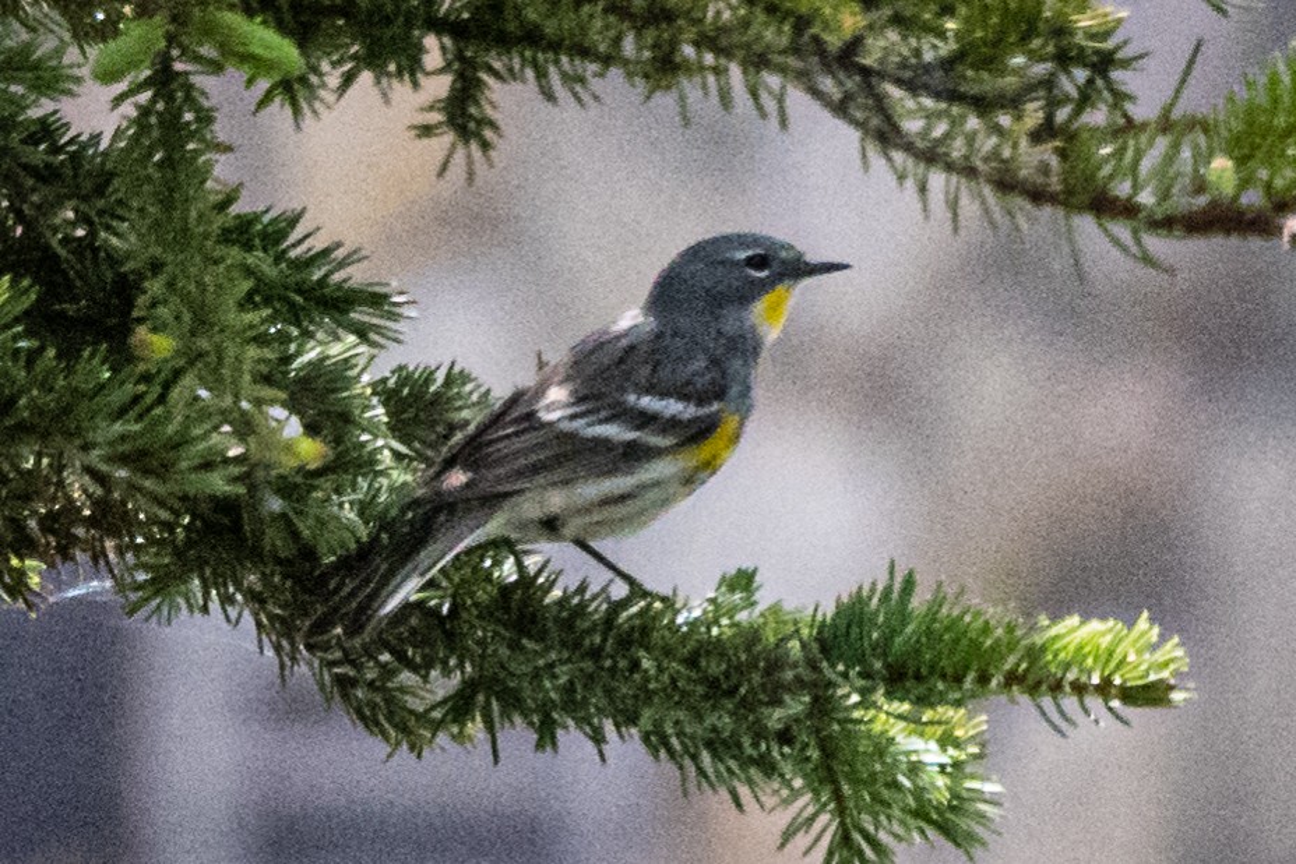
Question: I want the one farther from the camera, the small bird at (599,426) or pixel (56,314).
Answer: small bird at (599,426)

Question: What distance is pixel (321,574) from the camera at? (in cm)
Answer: 35.5

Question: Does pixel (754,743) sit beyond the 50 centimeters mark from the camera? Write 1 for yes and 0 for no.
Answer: 0

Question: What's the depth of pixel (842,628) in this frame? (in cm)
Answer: 34.4

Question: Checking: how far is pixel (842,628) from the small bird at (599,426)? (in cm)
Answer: 10.8

